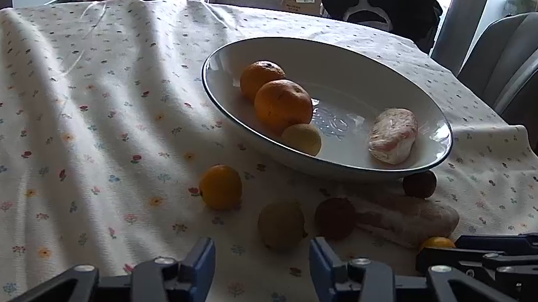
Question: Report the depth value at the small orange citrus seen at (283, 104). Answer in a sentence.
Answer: The small orange citrus seen at (283, 104) lies at roughly 10.1 inches from the camera.

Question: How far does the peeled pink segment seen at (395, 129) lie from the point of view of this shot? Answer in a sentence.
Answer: From where the picture was taken, the peeled pink segment seen at (395, 129) is about 10.9 inches away.

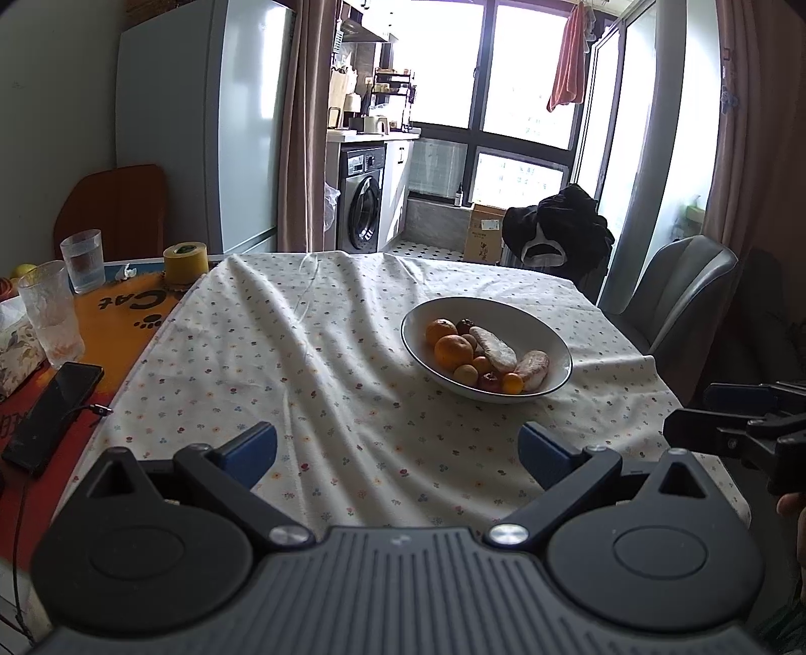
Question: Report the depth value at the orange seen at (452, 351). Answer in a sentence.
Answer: The orange seen at (452, 351) lies at roughly 16.0 inches from the camera.

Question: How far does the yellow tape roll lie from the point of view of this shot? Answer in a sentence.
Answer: From where the picture was taken, the yellow tape roll is about 21.4 inches away.

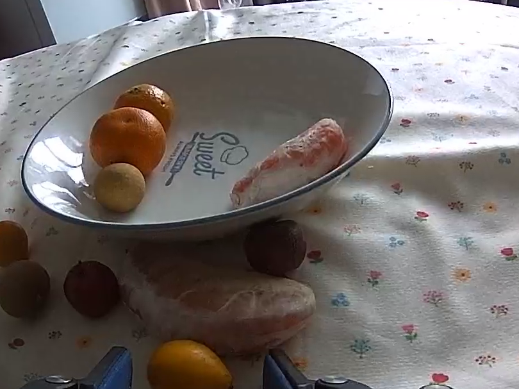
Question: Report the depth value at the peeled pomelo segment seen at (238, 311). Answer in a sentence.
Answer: The peeled pomelo segment seen at (238, 311) lies at roughly 6.8 inches from the camera.

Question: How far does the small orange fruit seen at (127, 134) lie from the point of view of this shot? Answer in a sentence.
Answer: From where the picture was taken, the small orange fruit seen at (127, 134) is about 10.0 inches away.

